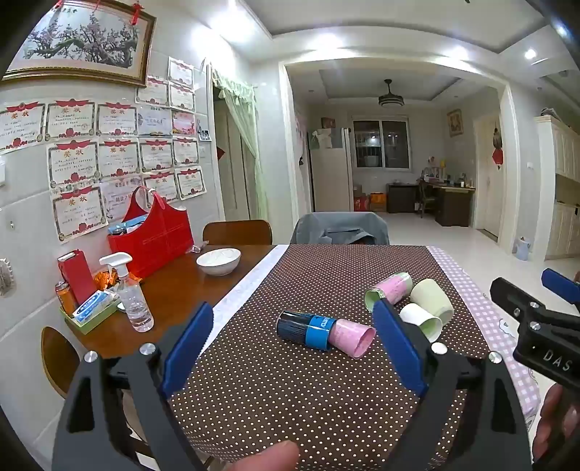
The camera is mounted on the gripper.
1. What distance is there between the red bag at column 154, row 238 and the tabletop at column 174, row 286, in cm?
26.9 centimetres
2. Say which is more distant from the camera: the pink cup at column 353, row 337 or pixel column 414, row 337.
the pink cup at column 353, row 337
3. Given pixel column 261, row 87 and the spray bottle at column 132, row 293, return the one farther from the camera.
pixel column 261, row 87
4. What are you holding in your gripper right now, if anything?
Nothing; the gripper is empty.
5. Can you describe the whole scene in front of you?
I'm looking over a table with a dark dotted cover, with several colourful cup-like objects lying on it, in a bright white room. On the left are a wooden surface with a white bowl, a spray bottle and a red bag, below a wall covered with certificates. A wide archway at the back leads to another area with a window and a desk.
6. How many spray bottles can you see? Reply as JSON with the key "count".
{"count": 1}
